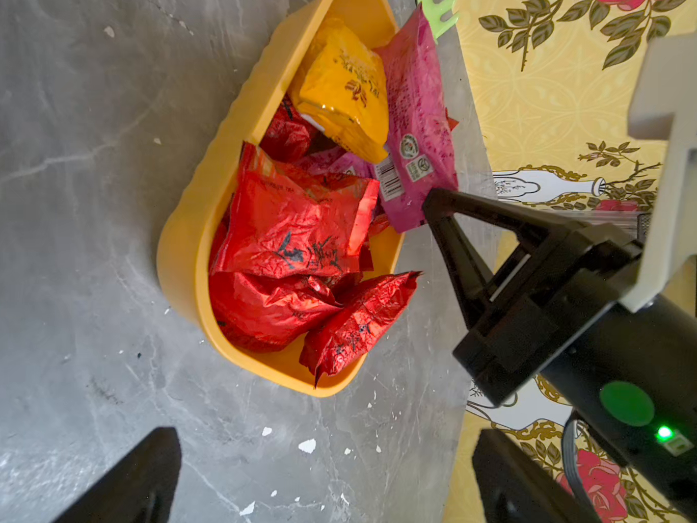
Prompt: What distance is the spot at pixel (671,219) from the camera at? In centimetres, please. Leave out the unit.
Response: 12.6

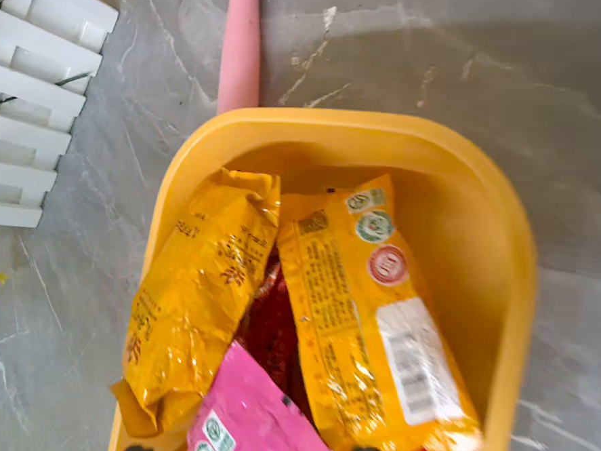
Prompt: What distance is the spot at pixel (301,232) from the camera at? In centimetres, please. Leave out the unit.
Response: 19.6

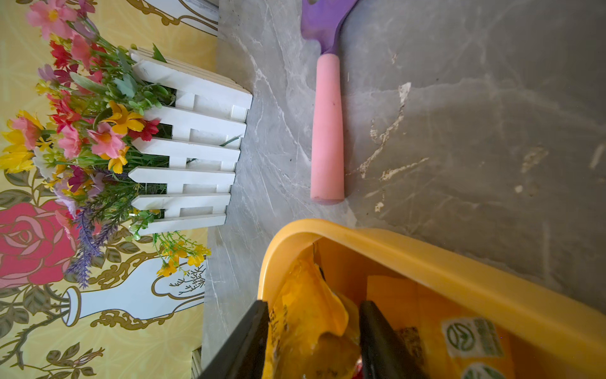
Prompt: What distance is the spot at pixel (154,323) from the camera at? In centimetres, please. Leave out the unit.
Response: 46.4

